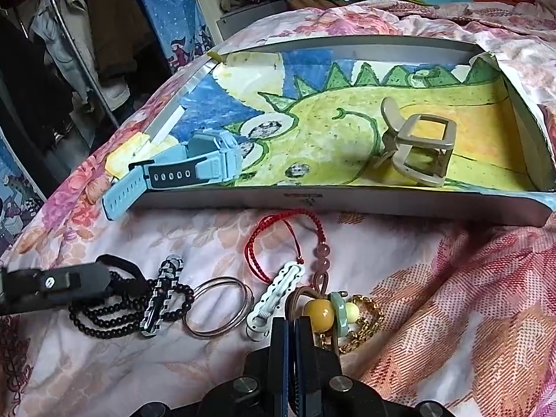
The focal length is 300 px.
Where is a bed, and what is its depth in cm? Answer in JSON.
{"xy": [522, 309], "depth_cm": 9.9}
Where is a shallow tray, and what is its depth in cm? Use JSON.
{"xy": [379, 205], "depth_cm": 16.5}
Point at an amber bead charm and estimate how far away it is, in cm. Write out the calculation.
Pixel: (319, 309)
Edges: (312, 299), (327, 331)
Size in the image = √((327 - 312)² + (331 - 299)²) = 35 px
True size ≈ 1.8 cm
Distance from the camera = focal length · true size / size in the image = 300 · 1.8 / 35 = 15.4 cm
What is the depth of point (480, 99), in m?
0.20
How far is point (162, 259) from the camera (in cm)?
20.1
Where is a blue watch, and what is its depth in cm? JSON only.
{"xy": [185, 166], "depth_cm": 18.6}
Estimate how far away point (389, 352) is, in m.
0.12
